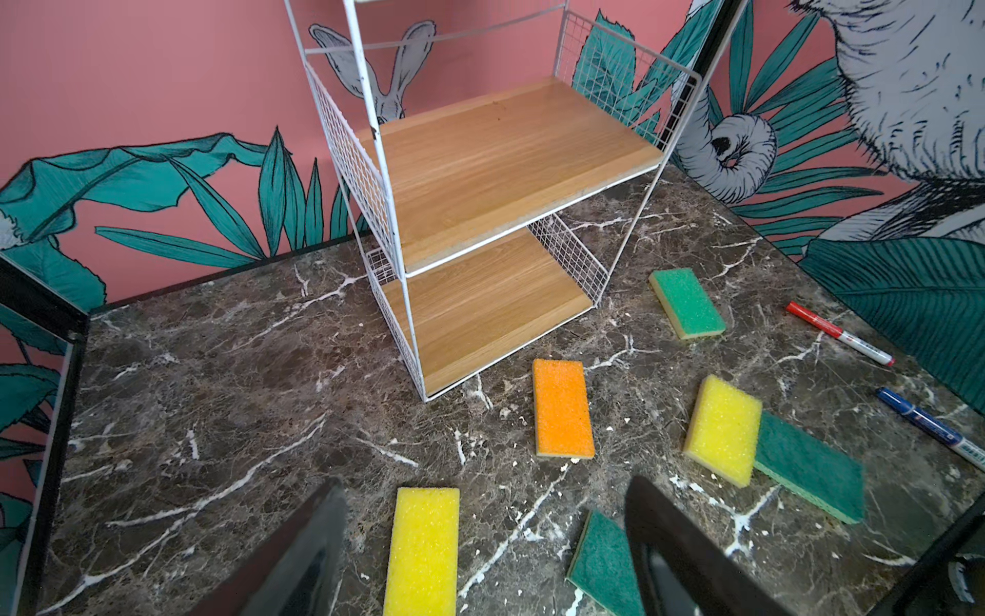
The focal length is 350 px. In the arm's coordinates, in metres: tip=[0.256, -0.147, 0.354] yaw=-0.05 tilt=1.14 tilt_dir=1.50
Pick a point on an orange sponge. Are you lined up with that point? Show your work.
Orange sponge: at (562, 424)
Going straight down, the gripper lands at: (465, 568)
Error right in the image ≈ 0.118 m
Error up in the image ≈ 0.134 m
Image right, in the arm's axes = (cos(yaw), sin(yaw)) = (cos(-0.05), sin(-0.05)) = (0.999, -0.050)
Image up, in the arm's axes = (-sin(yaw), cos(yaw)) = (0.050, 0.999)
Move = error right × image right + error up × image up = 0.118 × (0.999, -0.050) + 0.134 × (0.050, 0.999) = (0.125, 0.128) m
Target = tip + move = (0.256, -0.147) + (0.125, 0.128) = (0.381, -0.019) m
Distance to move = √(0.125² + 0.128²) = 0.179 m
Lined up (within 0.02 m)? 0.179 ≥ 0.02, so no
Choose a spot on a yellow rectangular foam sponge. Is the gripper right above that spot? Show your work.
Yellow rectangular foam sponge: at (422, 572)
Going straight down, the gripper lands at: (465, 568)
Error right in the image ≈ -0.043 m
Error up in the image ≈ -0.003 m
Image right, in the arm's axes = (cos(yaw), sin(yaw)) = (cos(-0.05), sin(-0.05)) = (0.999, -0.050)
Image up, in the arm's axes = (-sin(yaw), cos(yaw)) = (0.050, 0.999)
Move = error right × image right + error up × image up = -0.043 × (0.999, -0.050) + (-0.003) × (0.050, 0.999) = (-0.043, -0.001) m
Target = tip + move = (0.256, -0.147) + (-0.043, -0.001) = (0.213, -0.148) m
Distance to move = √((-0.043)² + (-0.001)²) = 0.043 m
Lined up (within 0.02 m)? 0.043 ≥ 0.02, so no
